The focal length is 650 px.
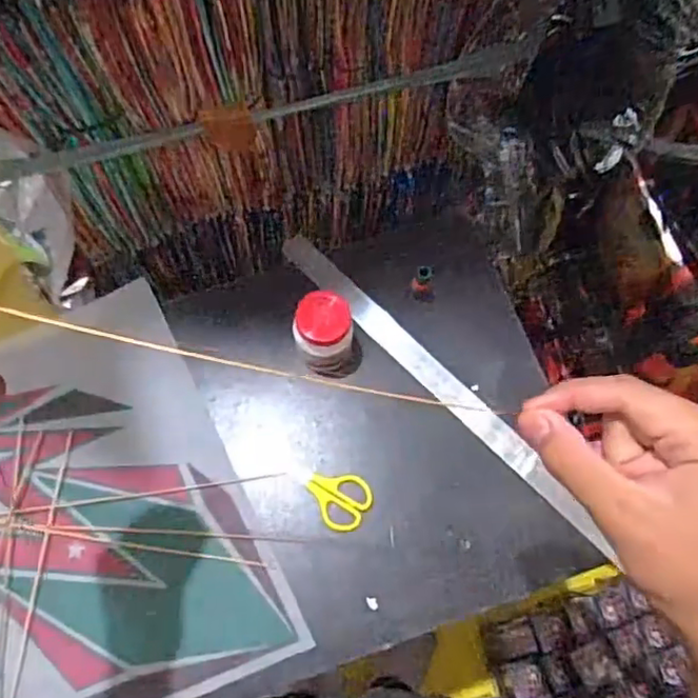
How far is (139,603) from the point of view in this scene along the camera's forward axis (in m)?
0.616

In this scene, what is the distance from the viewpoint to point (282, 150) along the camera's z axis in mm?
699

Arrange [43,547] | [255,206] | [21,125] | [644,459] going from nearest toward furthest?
[644,459] → [21,125] → [43,547] → [255,206]

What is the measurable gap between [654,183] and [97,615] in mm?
720

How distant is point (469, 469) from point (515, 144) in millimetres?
422

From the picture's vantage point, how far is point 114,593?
2.022ft

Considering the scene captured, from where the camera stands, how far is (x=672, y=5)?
0.686 metres

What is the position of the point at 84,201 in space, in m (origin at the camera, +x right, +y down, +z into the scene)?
(-0.276, -0.154, 0.666)

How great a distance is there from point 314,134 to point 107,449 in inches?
15.42

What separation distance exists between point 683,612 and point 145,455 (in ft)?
1.647

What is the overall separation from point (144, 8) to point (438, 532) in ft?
1.705

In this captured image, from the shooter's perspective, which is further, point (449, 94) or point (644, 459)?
point (449, 94)

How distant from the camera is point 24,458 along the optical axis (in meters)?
0.633

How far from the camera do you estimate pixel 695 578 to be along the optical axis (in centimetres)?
29.0

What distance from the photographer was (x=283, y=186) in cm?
75.6

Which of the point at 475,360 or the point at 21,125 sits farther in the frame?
the point at 475,360

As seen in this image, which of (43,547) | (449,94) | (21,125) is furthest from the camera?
(449,94)

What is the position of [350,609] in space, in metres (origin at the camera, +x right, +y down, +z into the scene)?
(0.000, 0.243, 0.616)

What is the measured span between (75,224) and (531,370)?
0.517m

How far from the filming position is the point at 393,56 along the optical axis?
2.040 feet

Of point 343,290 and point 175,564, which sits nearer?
point 175,564

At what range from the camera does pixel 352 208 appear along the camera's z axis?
83.3 cm

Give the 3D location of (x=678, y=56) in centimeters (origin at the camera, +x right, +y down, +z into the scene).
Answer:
(35.8, -31.9, 71.6)
